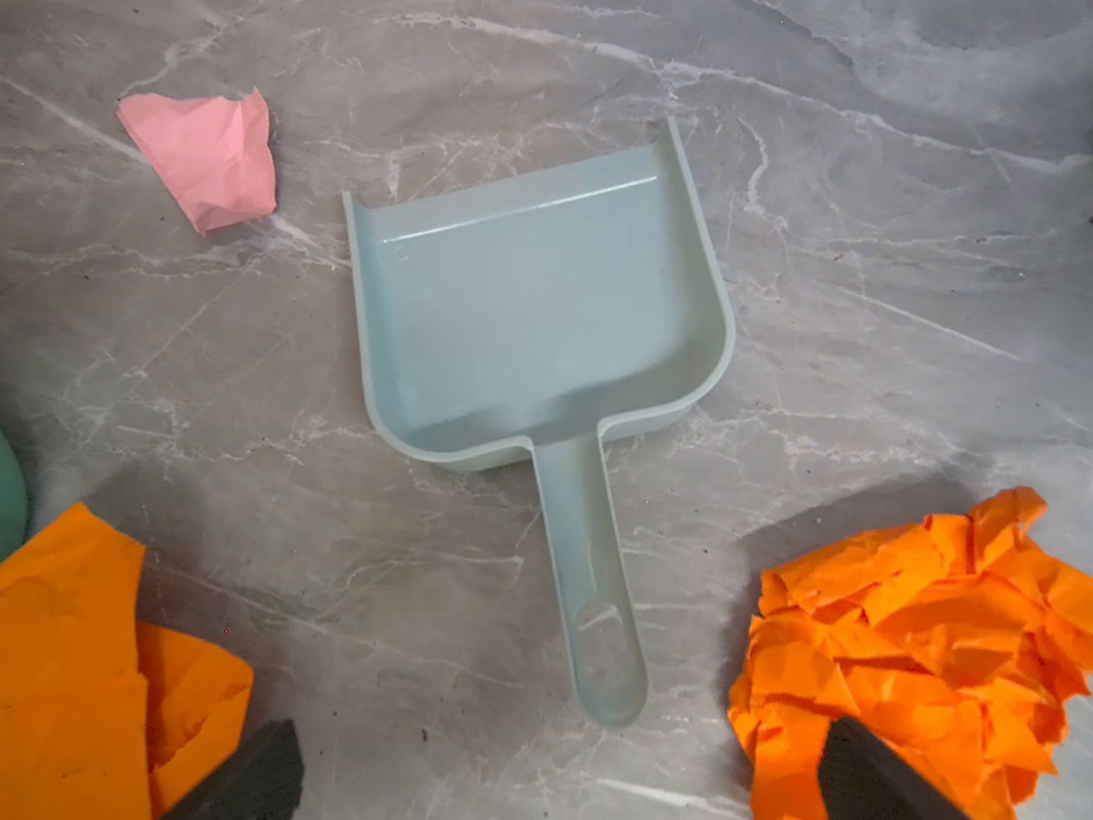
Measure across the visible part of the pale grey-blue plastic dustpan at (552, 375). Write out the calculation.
Real size ≈ 18.9 cm
Edges: (508, 179), (631, 720)
Size in pixels = √((631 − 508)² + (720 − 179)²) = 555 px
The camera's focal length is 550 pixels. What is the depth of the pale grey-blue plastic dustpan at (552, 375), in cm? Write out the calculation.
Depth = focal length × real size / size in pixels = 550 × 18.9 / 555 = 18.7 cm
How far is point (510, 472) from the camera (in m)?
0.190
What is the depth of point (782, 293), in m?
0.200
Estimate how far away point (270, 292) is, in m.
0.213
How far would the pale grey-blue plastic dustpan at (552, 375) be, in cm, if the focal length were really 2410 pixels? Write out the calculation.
Depth = focal length × real size / size in pixels = 2410 × 18.9 / 555 = 82.1 cm
